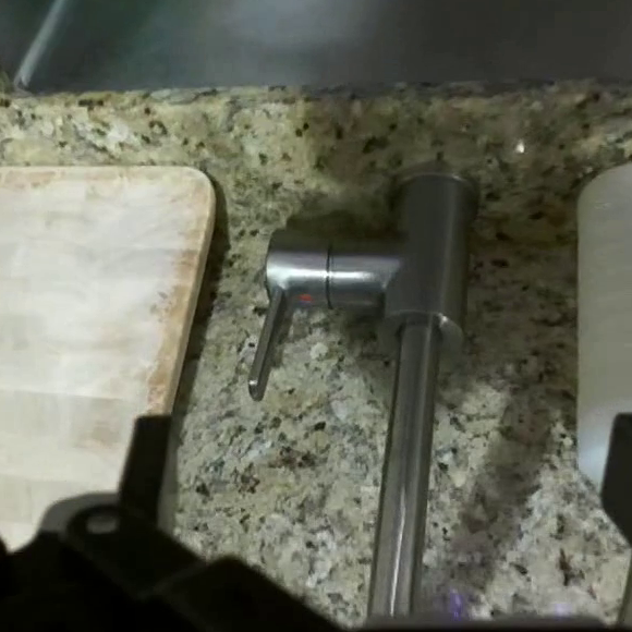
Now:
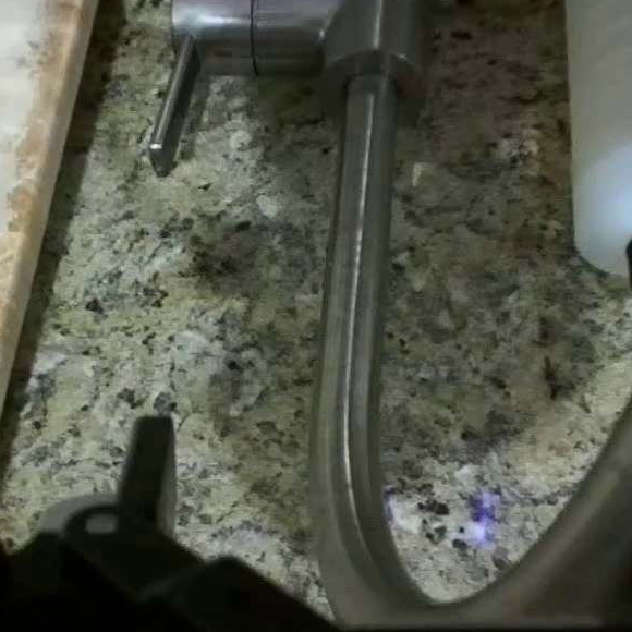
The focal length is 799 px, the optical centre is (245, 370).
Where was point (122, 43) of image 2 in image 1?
[226, 265]
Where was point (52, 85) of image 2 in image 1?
[176, 328]
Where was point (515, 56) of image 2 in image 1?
[545, 282]
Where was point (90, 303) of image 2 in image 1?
[200, 487]
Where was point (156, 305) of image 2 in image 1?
[250, 491]
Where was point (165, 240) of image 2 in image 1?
[258, 435]
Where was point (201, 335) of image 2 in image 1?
[285, 517]
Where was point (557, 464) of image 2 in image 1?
out of view
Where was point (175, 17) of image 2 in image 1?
[269, 273]
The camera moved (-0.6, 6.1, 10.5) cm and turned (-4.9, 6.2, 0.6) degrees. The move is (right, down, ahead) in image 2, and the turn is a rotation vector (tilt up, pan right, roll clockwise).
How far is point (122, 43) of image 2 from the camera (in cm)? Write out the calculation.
In image 1: (226, 265)
Lens distortion: small
Without the rotation = (226, 265) rotated by (4.9, -6.2, -0.6) degrees = (136, 194)
Disparity in y = 194 - 43 = 151 px
Pixels from centre = 194 - 370 = -176 px
Depth = (focal length · move down - pixels from centre · move ahead) / disparity = (799 · 6.1 - (-176) · 10.5) / 151 = (4873.9 - (-1848)) / 151 = 6721.9 / 151 = 44.5 cm
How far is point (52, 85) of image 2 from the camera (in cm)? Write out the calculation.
In image 1: (176, 328)
Lens distortion: small
Without the rotation = (176, 328) rotated by (4.9, -6.2, -0.6) degrees = (86, 259)
Disparity in y = 259 - 85 = 174 px
Pixels from centre = 259 - 370 = -111 px
Depth = (focal length · move down - pixels from centre · move ahead) / disparity = (799 · 6.1 - (-111) · 10.5) / 174 = (4873.9 - (-1165.5)) / 174 = 6039.4 / 174 = 34.7 cm
